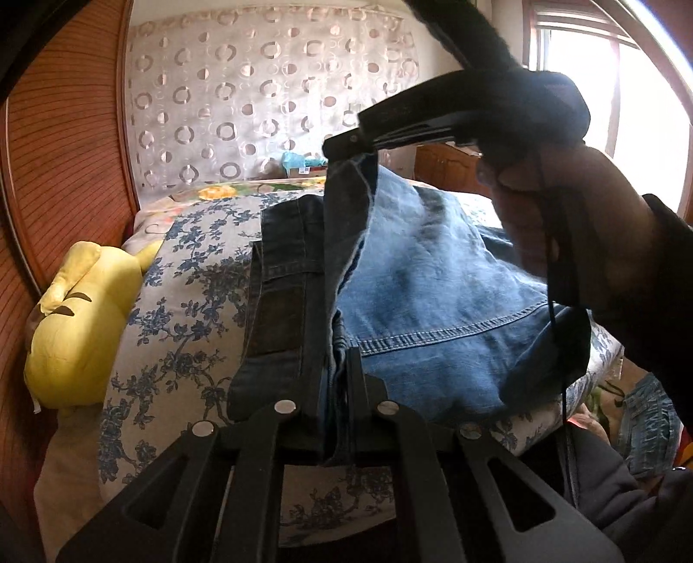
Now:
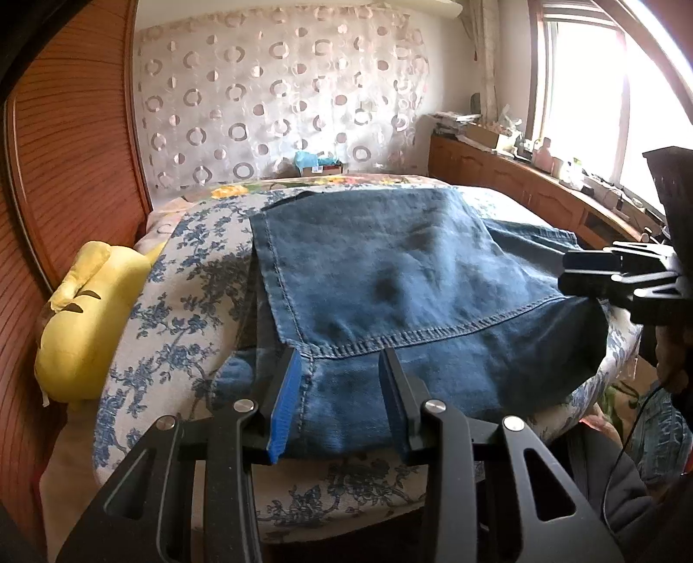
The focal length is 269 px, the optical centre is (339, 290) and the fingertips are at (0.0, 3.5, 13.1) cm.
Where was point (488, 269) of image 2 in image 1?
[484, 276]
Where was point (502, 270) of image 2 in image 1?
[497, 277]
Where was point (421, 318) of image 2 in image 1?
[430, 320]
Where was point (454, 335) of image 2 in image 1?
[461, 336]
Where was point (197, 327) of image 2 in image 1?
[201, 333]
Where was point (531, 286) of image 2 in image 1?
[523, 292]
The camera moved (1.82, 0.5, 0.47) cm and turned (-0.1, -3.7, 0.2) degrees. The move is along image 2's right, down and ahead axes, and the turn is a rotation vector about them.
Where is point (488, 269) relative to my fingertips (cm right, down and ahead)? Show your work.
Same point in image 1: (484, 276)
Lens distortion: large, but it has little effect on this depth
Corrected for the turn = (484, 276) rotated by (0.1, 3.7, -0.2) degrees = (507, 274)
Shift in x = 507 - 488 = 19 px
Pixels from centre = 507 - 339 = 168 px
Depth = (focal length * move right - pixels from centre * move ahead) / shift = (269 * 1.82 - 168 * 0.47) / 19 = (489.58 - 78.96) / 19 = 410.62 / 19 = 21.6 cm
Right of the camera ~ 13.5 cm
Down from the camera ~ -1.9 cm
Offset = (right, down, depth) - fingertips = (13.5, -1.9, 21.6) - (0.0, 3.5, 13.1) = (13.5, -5.4, 8.5) cm
Would the fingertips close on that exact spot? no
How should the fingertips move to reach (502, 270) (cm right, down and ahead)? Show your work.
Same point in image 1: (497, 277)
Lens distortion: large, but it has little effect on this depth
Corrected for the turn = (497, 277) rotated by (0.1, 3.7, -0.2) degrees = (521, 275)
Shift in x = 521 - 502 = 19 px
Pixels from centre = 521 - 339 = 182 px
Depth = (focal length * move right - pixels from centre * move ahead) / shift = (269 * 1.82 - 182 * 0.47) / 19 = (489.58 - 85.54) / 19 = 404.04 / 19 = 21.3 cm
Right of the camera ~ 14.9 cm
Down from the camera ~ -1.8 cm
Offset = (right, down, depth) - fingertips = (14.9, -1.8, 21.3) - (0.0, 3.5, 13.1) = (14.9, -5.3, 8.2) cm
Would the fingertips close on that exact spot? no
